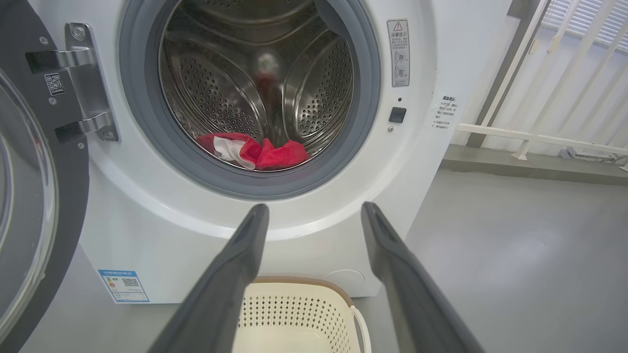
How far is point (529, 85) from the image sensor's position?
4.025 ft

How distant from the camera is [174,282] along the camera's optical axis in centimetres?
45.7

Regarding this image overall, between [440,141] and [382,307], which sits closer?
[440,141]

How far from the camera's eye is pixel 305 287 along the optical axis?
1.498 ft

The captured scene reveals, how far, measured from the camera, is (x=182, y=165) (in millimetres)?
351

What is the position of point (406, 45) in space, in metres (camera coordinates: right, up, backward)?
(0.120, 0.163, -0.302)

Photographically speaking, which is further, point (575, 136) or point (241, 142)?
point (575, 136)

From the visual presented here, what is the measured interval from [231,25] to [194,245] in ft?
1.503

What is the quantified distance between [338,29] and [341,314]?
47.2 centimetres

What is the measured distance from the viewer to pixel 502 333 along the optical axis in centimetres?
54.7

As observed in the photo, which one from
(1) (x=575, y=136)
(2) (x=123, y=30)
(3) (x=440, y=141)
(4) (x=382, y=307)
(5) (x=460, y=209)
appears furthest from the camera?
(1) (x=575, y=136)

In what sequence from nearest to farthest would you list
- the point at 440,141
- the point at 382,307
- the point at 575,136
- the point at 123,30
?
the point at 123,30 < the point at 440,141 < the point at 382,307 < the point at 575,136

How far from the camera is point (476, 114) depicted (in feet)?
4.341

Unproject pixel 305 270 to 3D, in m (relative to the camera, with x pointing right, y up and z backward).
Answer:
(-0.018, -0.202, -0.482)

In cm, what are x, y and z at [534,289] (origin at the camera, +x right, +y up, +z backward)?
(65.2, -35.0, -66.9)

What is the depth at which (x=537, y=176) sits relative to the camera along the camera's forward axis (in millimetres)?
1309

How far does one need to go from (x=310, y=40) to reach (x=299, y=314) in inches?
23.71

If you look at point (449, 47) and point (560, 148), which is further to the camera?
point (560, 148)

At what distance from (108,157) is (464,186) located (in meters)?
1.321

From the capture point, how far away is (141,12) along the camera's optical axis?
0.247 m

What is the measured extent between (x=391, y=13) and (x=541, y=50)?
4.611 feet

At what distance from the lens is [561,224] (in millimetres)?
955

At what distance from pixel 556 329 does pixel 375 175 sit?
676 millimetres
